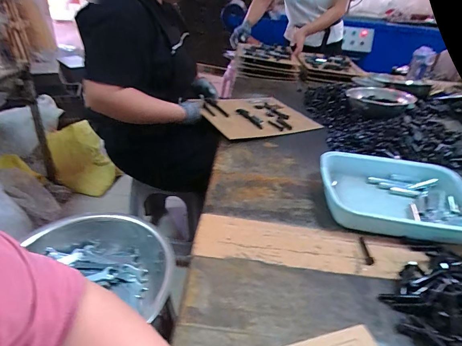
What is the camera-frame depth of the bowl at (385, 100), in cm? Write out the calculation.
Opposite edges: (347, 97), (417, 99)
Physical span across the line of sight ≈ 23.5 cm
Span in the image = √((417 - 347)² + (99 - 97)²) = 70 px
Focal length ≈ 310 px
Depth = focal length × physical span / span in the image = 310 × 23.5 / 70 = 104.1 cm
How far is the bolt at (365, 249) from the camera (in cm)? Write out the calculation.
Opposite edges: (361, 236), (370, 265)
Physical span across the line of sight ≈ 5.5 cm
Span in the image = √((370 - 361)² + (265 - 236)²) = 30 px
Depth = focal length × physical span / span in the image = 310 × 5.5 / 30 = 56.8 cm
